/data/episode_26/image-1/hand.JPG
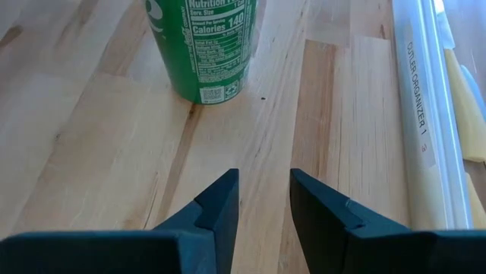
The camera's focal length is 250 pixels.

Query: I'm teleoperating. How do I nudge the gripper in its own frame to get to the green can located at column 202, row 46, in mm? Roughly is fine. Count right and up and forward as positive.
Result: -33, 55, 46
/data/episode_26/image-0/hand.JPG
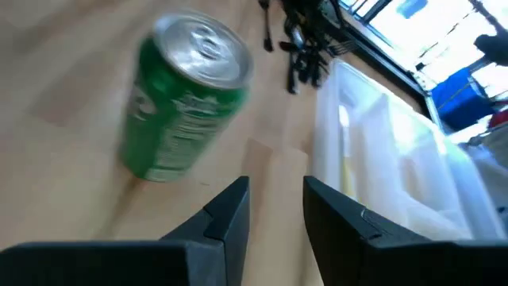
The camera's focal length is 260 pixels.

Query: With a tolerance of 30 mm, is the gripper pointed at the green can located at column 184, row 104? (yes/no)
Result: no
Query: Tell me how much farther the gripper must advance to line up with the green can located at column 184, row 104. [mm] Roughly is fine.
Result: 31
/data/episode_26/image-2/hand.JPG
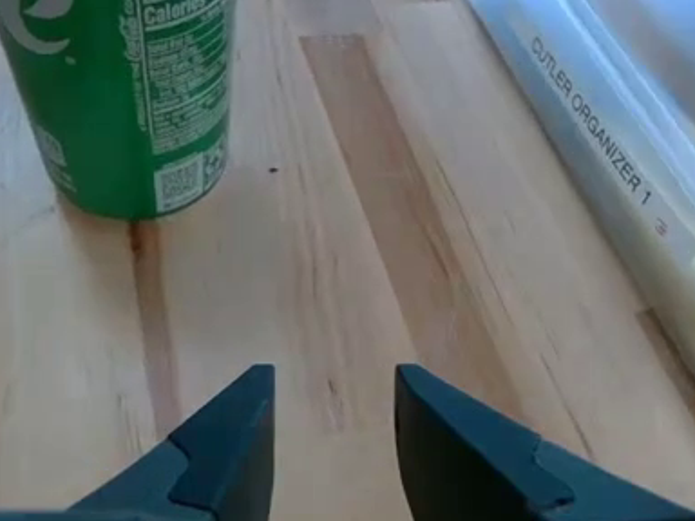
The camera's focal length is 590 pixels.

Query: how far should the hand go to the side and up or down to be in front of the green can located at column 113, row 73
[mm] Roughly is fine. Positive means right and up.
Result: -53, 55
